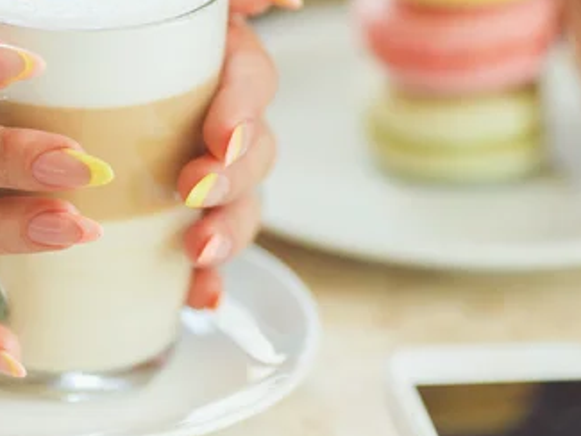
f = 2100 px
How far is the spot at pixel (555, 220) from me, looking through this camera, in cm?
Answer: 68.2 centimeters, roughly.
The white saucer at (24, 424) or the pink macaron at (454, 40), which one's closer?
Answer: The closer one is the white saucer.
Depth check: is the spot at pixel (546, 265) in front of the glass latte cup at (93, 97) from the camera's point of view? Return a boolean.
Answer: False
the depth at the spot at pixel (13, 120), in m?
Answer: Its depth is about 0.495 meters.
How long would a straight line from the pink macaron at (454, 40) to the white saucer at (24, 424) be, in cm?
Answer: About 24.0 centimeters, straight-line.
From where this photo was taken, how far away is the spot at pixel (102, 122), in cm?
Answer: 49.4 centimeters from the camera.
